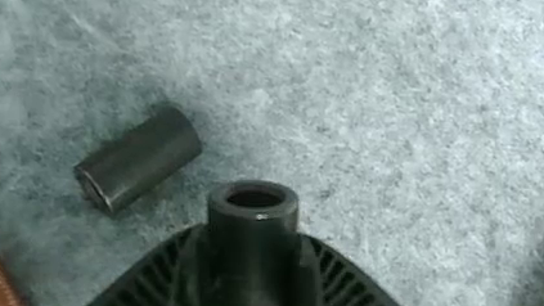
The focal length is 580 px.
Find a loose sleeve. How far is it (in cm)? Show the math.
Location: (138, 158)
Endpoints: (86, 194), (191, 122)
Apparent size = sqrt((191 - 86)^2 + (194 - 122)^2) = 127 px
True size ≈ 3.6 cm
Distance from the camera = focal length * true size / apparent size = 580 * 3.6 / 127 = 16.4 cm
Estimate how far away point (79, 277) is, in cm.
16.0
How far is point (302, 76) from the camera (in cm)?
20.8
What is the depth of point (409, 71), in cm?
22.7
